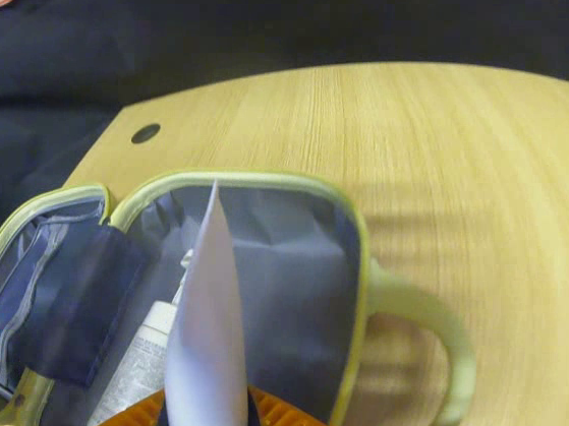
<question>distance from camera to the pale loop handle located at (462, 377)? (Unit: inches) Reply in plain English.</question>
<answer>From the viewpoint of this photo, the pale loop handle located at (462, 377) is 7.2 inches away.</answer>
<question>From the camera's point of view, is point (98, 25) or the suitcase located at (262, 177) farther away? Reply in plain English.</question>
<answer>Of the suitcase located at (262, 177) and point (98, 25), the more distant from the viewpoint is point (98, 25).</answer>
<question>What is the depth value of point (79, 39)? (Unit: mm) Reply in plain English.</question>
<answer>From the viewpoint of this photo, point (79, 39) is 373 millimeters away.</answer>
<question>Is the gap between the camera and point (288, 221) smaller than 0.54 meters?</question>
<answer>Yes</answer>
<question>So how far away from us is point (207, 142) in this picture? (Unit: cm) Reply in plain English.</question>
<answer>In this image, the depth of point (207, 142) is roughly 41.9 centimeters.</answer>
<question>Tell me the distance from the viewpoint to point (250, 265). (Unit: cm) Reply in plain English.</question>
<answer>The depth of point (250, 265) is 27.2 centimeters.</answer>
